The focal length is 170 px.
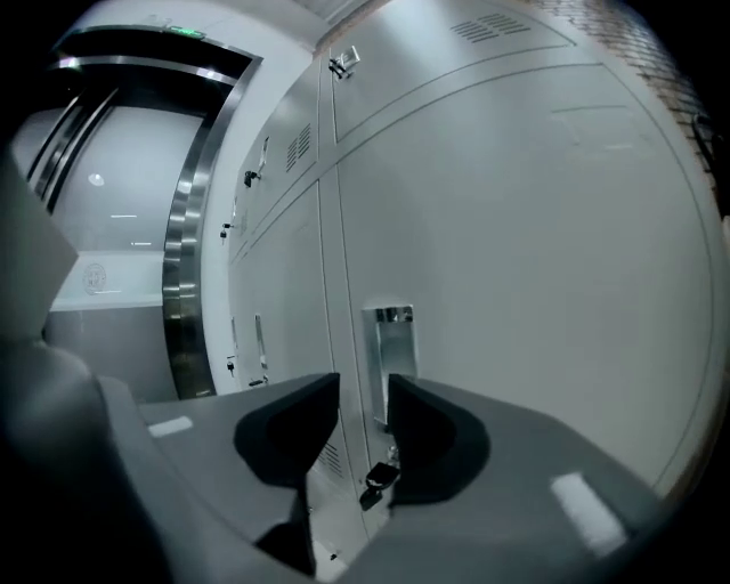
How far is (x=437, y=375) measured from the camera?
0.117 m

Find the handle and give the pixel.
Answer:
(396, 335)

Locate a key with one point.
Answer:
(381,477)
